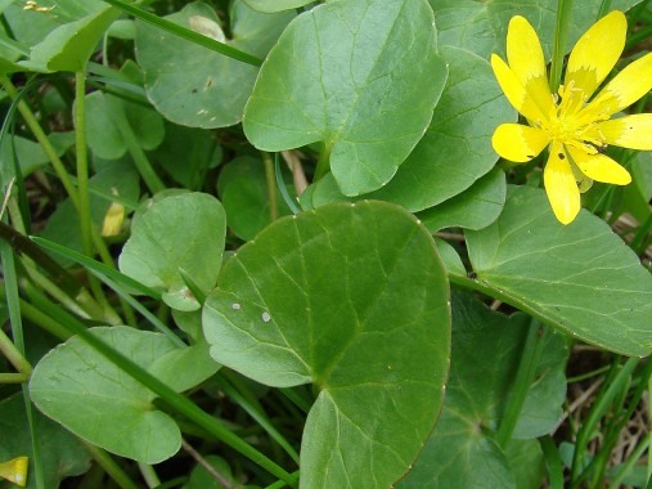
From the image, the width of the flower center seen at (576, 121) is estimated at 0.008 m.
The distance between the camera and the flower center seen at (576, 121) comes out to 0.173 m.
